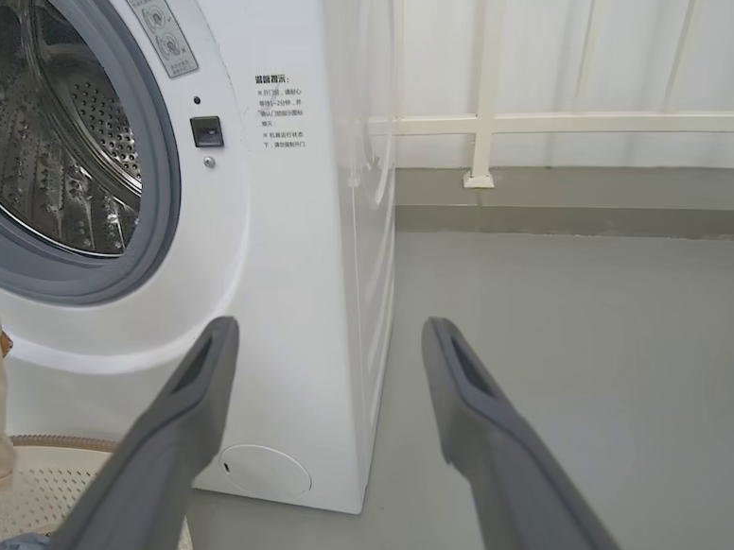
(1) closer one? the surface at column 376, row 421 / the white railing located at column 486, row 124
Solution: the surface at column 376, row 421
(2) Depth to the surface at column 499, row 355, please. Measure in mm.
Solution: about 730 mm
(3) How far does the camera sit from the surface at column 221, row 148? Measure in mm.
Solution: about 312 mm
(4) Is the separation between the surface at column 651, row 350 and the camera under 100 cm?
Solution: yes
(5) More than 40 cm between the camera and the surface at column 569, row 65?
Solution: yes
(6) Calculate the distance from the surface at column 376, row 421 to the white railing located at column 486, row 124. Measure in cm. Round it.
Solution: about 69 cm
